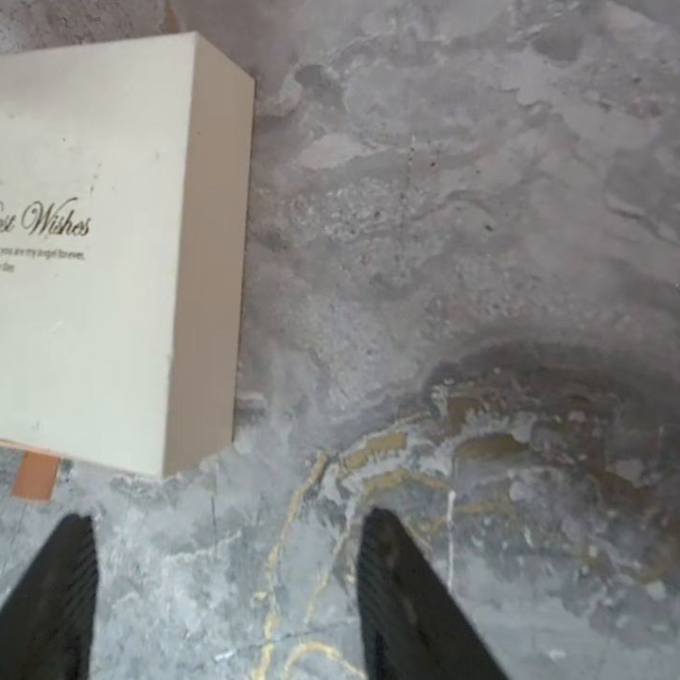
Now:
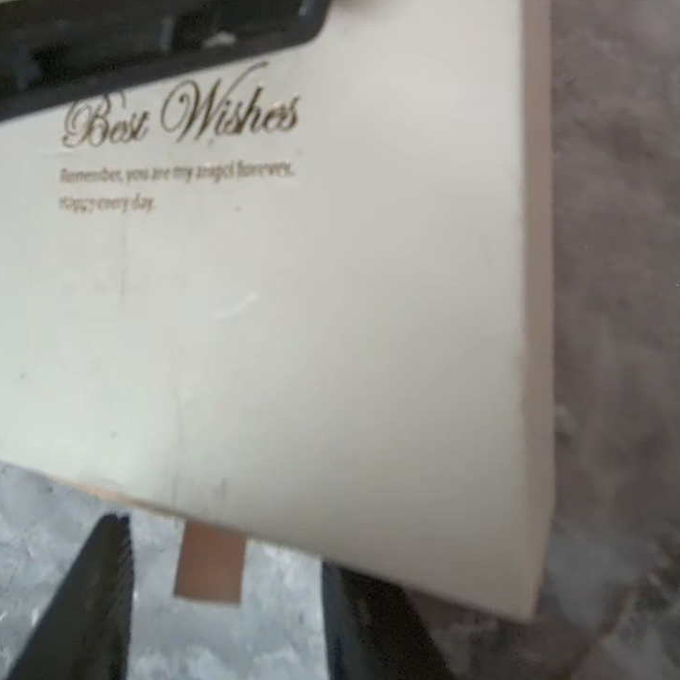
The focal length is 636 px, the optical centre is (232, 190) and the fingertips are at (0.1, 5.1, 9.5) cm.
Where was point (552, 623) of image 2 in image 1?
[268, 523]
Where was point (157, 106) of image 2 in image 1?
[20, 213]
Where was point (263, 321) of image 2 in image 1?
[64, 335]
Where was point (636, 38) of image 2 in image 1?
[274, 186]
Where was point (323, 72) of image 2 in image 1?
[102, 207]
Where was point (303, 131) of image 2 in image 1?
[90, 236]
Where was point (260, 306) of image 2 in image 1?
[63, 328]
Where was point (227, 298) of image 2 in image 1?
[48, 323]
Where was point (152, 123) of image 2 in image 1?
[17, 222]
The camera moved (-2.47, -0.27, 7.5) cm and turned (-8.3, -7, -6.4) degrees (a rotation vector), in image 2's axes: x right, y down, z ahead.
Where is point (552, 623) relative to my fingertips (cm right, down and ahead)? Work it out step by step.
In image 1: (268, 523)
Lens distortion: small
Without the rotation = (268, 523) rotated by (8.3, 7, 6.4) degrees = (311, 422)
Disparity in x = 311 - 552 = -241 px
Pixels from centre = 311 - 232 = 79 px
Depth = (focal length * move right - pixels from centre * move ahead) / disparity = (636 * (-2.47) - 79 * 7.5) / (-241) = (-1570.92 - 592.5) / (-241) = -2163.42 / (-241) = 9.0 cm
Right of the camera ~ 4.5 cm
Down from the camera ~ 5.7 cm
From the fingertips = (right, down, depth) - fingertips = (4.5, 5.7, 9.0) - (0.1, 5.1, 9.5) = (4.4, 0.6, -0.5) cm
Between the fingers? maybe
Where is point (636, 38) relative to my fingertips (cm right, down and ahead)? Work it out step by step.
In image 1: (274, 186)
Lens distortion: small
Without the rotation = (274, 186) rotated by (8.3, 7, 6.4) degrees = (359, 102)
Disparity in x = 359 - 636 = -277 px
Pixels from centre = 359 - 232 = 127 px
Depth = (focal length * move right - pixels from centre * move ahead) / disparity = (636 * (-2.47) - 127 * 7.5) / (-277) = (-1570.92 - 952.5) / (-277) = -2523.42 / (-277) = 9.1 cm
Right of the camera ~ 5.8 cm
Down from the camera ~ -2.0 cm
From the fingertips = (right, down, depth) - fingertips = (5.8, -2.0, 9.1) - (0.1, 5.1, 9.5) = (5.7, -7.1, -0.4) cm
Between the fingers? no
